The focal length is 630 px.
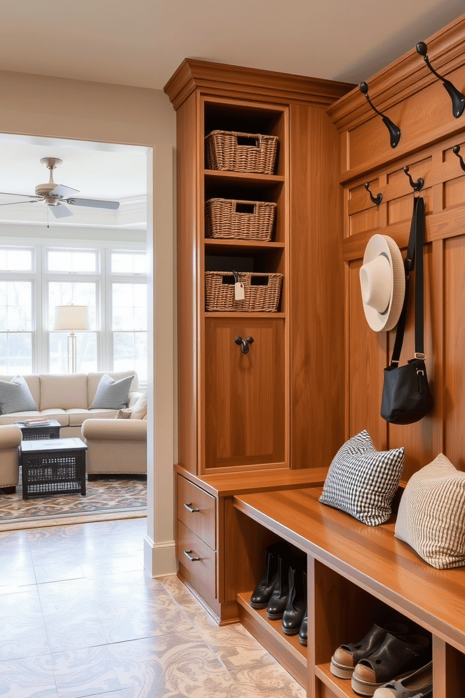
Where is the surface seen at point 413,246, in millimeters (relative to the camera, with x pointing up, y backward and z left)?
(410, -2557, -725)

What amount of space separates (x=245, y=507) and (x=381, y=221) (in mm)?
1401

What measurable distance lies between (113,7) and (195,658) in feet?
8.26

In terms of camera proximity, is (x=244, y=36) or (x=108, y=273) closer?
(x=244, y=36)

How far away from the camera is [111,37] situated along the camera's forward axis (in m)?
2.68

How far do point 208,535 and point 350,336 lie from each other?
3.87 feet

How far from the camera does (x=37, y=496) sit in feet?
17.1

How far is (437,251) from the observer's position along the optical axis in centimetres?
247

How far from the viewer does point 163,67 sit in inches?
117

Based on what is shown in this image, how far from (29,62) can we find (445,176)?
190 centimetres

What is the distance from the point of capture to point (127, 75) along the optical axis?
3.07 metres

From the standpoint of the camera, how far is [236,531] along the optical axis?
8.90 ft

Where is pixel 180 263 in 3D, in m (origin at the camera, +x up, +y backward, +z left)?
(0.44, -3.28, 0.27)

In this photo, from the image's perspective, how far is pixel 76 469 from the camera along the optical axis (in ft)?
17.4

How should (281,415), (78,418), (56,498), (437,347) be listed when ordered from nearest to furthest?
(437,347) → (281,415) → (56,498) → (78,418)

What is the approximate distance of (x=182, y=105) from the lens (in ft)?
10.5

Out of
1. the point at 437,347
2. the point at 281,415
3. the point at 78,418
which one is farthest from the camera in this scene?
the point at 78,418

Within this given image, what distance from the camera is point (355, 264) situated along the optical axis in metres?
3.13

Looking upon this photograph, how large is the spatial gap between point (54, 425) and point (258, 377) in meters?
3.72

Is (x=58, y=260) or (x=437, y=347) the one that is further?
(x=58, y=260)

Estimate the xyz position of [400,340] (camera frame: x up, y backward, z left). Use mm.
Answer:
(36, -2620, -691)

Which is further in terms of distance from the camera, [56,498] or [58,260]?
[58,260]

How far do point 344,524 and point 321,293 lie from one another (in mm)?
1253
